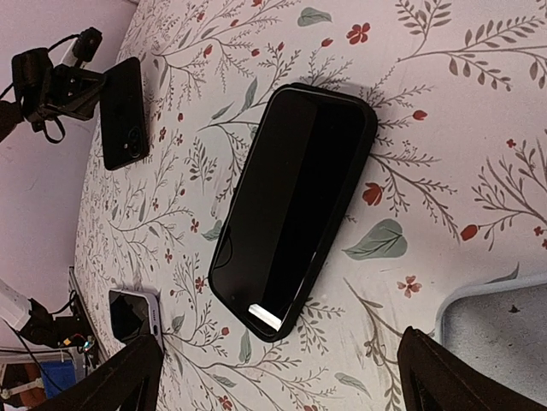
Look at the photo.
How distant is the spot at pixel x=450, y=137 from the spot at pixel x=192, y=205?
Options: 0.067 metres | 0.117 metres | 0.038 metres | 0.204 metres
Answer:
0.204 metres
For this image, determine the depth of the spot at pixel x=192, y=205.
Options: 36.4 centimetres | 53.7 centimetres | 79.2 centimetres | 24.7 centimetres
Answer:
24.7 centimetres
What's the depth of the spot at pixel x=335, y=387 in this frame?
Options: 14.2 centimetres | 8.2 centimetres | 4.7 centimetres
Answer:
14.2 centimetres
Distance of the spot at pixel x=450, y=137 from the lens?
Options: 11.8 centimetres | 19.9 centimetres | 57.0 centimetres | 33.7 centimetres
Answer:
11.8 centimetres
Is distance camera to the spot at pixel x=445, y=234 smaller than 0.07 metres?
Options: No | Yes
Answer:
No
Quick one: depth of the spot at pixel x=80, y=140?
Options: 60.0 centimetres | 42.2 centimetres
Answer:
60.0 centimetres
